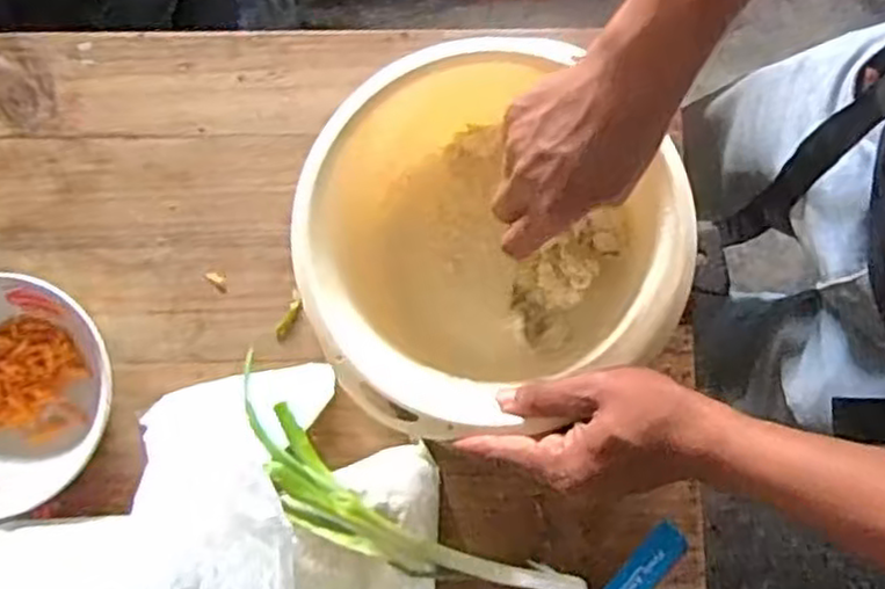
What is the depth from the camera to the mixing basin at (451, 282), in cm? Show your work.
Edge pixels: (492, 34), (492, 432)
Actual span across the line of sight: about 27.0 cm
Apparent span = 432 - 34 = 398 px
Focal length: about 800 px
Depth = focal length * actual span / apparent span = 800 * 27.0 / 398 = 54.3 cm
